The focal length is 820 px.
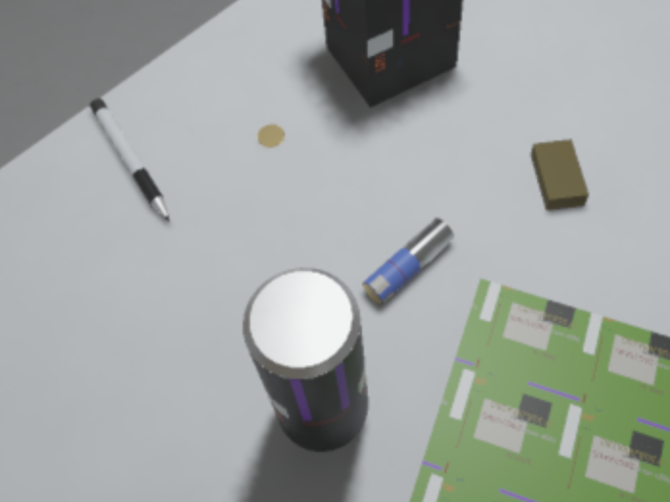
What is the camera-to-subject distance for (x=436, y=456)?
0.446 metres

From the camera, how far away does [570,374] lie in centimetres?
46.1

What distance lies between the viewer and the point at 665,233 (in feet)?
1.718

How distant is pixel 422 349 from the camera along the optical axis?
1.638ft

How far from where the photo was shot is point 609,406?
17.77 inches

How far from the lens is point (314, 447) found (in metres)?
0.462

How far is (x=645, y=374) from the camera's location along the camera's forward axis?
458 mm
